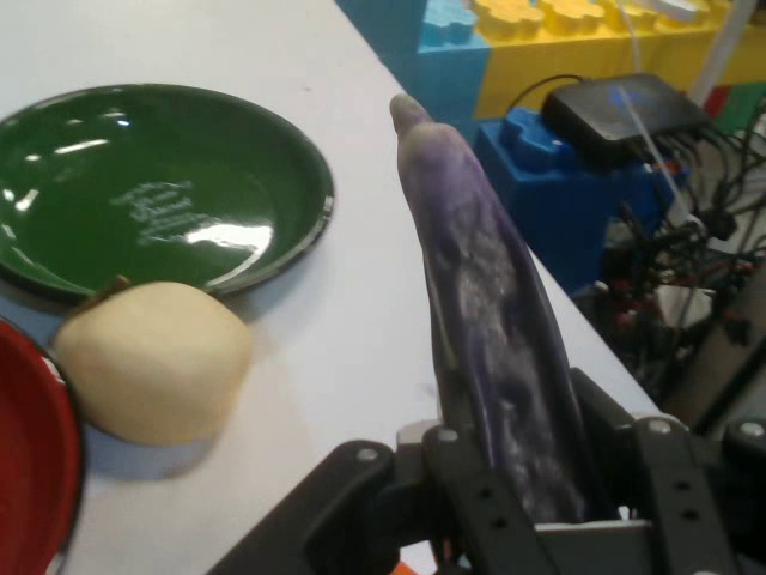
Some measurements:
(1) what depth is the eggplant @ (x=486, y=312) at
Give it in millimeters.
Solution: 178 mm.
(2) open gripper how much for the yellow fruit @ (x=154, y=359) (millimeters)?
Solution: 89 mm.
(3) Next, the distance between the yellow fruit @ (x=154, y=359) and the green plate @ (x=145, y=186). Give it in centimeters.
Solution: 20.8 cm.
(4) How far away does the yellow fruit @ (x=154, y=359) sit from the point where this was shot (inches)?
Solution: 12.4 in.
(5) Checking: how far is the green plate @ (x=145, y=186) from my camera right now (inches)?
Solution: 19.2 in.
